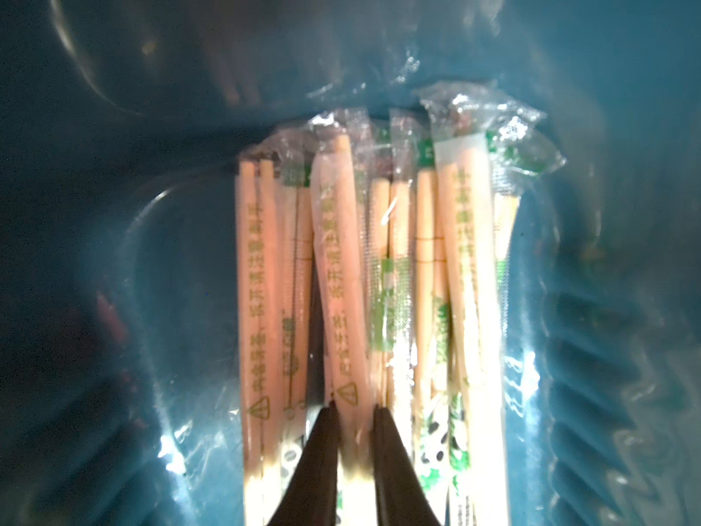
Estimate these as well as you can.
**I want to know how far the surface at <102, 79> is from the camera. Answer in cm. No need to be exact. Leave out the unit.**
7

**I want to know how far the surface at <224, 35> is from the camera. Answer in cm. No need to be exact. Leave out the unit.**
7

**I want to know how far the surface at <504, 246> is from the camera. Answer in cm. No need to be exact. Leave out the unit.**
9

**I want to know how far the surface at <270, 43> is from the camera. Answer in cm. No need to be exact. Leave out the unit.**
7

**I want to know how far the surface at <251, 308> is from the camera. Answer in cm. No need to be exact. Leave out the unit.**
8

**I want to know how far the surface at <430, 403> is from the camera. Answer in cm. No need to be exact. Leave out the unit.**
9

